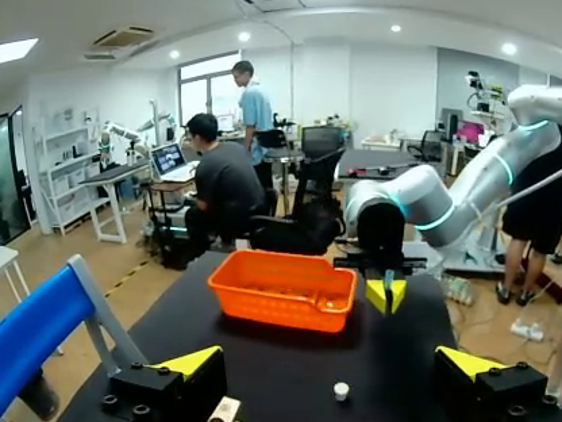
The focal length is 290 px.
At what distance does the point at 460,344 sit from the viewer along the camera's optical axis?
1.255 metres

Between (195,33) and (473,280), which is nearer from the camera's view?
(473,280)

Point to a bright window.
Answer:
[207,76]

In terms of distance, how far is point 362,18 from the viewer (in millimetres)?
3224

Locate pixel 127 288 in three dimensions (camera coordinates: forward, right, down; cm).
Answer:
(205.9, -128.3, 58.2)

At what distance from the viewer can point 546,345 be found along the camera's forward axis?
3.400 ft

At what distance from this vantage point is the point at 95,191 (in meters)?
4.244

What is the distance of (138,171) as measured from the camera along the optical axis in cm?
290.1

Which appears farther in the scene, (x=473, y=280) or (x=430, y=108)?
(x=430, y=108)

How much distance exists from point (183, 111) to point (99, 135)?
237.4cm

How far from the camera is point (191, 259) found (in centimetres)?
243.3

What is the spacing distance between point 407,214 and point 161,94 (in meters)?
6.400

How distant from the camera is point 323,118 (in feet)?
16.397

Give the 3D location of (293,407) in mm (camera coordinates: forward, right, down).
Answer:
(368, 9, 301)

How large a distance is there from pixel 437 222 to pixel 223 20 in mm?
4199

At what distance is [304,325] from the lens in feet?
1.738

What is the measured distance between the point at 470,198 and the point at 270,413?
54.2 cm

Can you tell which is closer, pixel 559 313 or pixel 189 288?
pixel 189 288
